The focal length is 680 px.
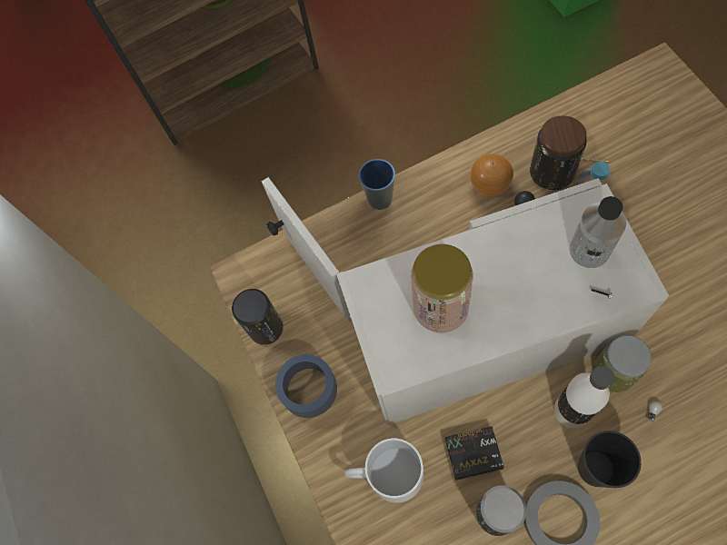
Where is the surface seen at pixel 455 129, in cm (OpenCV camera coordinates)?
(28.9, -44.9, 212.7)

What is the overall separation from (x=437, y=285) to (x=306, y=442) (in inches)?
17.63

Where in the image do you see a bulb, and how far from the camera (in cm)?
[653, 411], 112.7 cm

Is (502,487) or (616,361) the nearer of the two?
(502,487)

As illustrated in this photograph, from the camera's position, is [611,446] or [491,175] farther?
[491,175]

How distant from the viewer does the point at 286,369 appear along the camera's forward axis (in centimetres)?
118.3

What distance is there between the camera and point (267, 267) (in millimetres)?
1318

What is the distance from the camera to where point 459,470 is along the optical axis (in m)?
1.11

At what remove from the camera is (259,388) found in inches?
73.08

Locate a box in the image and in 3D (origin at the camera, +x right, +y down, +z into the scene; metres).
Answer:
[473,453], at (0.182, 0.299, 1.118)

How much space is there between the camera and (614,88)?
1405 millimetres

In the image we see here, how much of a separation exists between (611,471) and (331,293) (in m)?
0.56

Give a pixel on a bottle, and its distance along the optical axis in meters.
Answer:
[598,232], 0.939 meters

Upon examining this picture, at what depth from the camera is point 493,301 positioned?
1024 mm

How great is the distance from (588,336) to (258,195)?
1288mm

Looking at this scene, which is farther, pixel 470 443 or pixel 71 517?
pixel 470 443

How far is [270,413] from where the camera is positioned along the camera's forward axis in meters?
1.83

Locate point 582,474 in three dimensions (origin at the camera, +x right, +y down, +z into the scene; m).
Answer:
(0.350, 0.324, 1.085)

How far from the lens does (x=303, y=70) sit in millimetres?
2256

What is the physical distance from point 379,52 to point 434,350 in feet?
5.04
